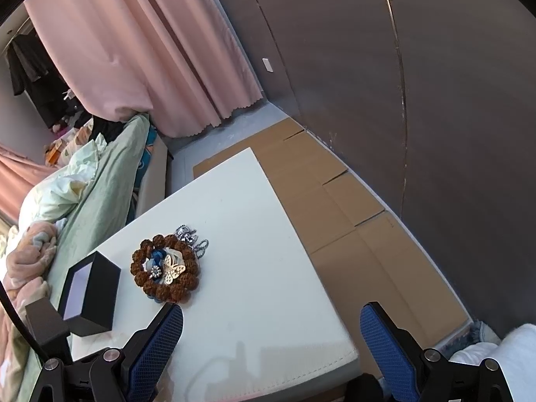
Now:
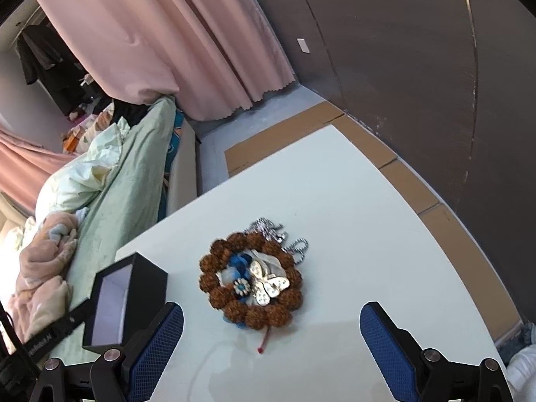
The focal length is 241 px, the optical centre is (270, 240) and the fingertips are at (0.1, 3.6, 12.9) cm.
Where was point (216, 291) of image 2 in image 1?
[138, 273]
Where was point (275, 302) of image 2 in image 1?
[176, 281]
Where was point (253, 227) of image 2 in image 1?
[176, 232]
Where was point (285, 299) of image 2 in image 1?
[182, 280]
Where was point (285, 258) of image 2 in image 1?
[186, 252]
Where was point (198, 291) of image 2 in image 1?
[130, 275]
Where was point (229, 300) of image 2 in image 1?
[147, 280]
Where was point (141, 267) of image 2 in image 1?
[100, 263]
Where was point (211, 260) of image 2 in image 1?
[139, 253]
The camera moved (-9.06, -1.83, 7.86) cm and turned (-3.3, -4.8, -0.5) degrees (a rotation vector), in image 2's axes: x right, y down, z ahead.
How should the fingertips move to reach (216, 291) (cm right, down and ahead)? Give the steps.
In image 1: (138, 273)
Lens distortion: too large to triangulate
Depth by eye ~ 19.0 cm
Right of the camera ~ -4.4 cm
Down from the camera ~ 4.2 cm
From the fingertips = (right, down, depth) - fingertips = (-4.4, 4.2, 19.0) - (0.1, 3.6, 12.9) = (-4.5, 0.6, 6.1) cm
Between the fingers? no
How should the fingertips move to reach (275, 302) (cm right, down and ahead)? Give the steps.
In image 1: (176, 281)
Lens distortion: too large to triangulate
Depth by eye ~ 19.7 cm
Right of the camera ~ 0.5 cm
Down from the camera ~ 5.2 cm
From the fingertips = (right, down, depth) - fingertips = (0.5, 5.2, 19.7) - (0.1, 3.6, 12.9) = (0.4, 1.6, 6.8) cm
Between the fingers? no
